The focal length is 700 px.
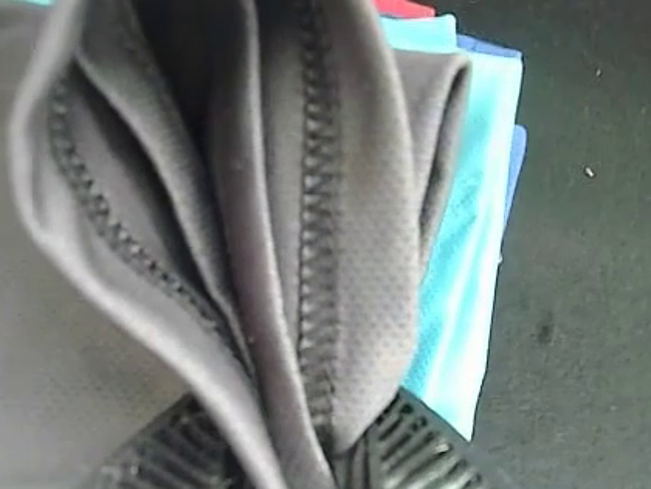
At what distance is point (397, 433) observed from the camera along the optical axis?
9.8 centimetres

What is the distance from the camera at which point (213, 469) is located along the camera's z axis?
93 mm

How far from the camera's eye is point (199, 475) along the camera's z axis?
3.59 inches

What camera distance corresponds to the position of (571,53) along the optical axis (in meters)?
0.262

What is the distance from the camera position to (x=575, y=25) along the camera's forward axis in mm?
264

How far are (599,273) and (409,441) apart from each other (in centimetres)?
18.5

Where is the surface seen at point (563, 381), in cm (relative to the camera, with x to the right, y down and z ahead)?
(8.5, 4.9, 25.1)

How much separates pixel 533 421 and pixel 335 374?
0.166m

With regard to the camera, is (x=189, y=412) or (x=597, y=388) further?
(x=597, y=388)

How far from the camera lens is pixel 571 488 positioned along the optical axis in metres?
0.248

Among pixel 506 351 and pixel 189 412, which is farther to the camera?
pixel 506 351

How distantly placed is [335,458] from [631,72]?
0.225 meters

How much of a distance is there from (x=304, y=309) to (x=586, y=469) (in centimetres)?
18.9

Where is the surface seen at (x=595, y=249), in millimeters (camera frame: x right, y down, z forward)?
(99, 2, 259)

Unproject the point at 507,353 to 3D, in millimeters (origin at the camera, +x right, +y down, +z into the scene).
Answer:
(63, 38, 245)

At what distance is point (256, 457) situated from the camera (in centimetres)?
9.8

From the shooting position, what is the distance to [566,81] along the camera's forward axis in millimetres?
261

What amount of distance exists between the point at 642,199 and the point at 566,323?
0.058 meters

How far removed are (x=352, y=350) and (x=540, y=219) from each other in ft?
0.557

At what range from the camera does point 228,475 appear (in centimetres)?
9.3
